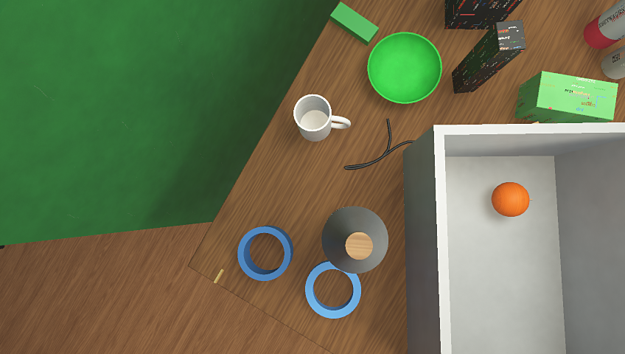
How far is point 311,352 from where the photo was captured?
4.884ft

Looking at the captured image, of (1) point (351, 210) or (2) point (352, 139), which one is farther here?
(2) point (352, 139)

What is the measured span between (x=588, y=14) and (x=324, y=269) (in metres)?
0.72

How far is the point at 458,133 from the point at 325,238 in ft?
0.76

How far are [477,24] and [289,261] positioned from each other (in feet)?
1.92

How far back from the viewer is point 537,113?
65.6 centimetres

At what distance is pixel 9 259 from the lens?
1.60 meters

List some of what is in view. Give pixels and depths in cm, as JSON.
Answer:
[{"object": "bowl", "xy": [404, 67], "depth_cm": 72.1}, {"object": "bottle", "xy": [355, 240], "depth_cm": 39.5}, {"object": "mug", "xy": [316, 117], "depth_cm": 72.3}]

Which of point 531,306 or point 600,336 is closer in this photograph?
point 600,336

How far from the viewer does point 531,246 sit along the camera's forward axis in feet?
2.23

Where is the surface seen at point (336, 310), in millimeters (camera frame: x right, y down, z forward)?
(45, 249, 668)

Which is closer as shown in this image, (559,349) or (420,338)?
(420,338)

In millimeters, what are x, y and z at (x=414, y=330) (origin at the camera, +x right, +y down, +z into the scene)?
(176, 263, 618)

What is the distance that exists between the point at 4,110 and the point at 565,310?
0.90m

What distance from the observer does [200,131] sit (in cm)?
83.0

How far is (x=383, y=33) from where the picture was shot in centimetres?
73.4

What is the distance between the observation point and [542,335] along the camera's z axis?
0.66 m

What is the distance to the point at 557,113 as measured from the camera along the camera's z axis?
2.091 ft
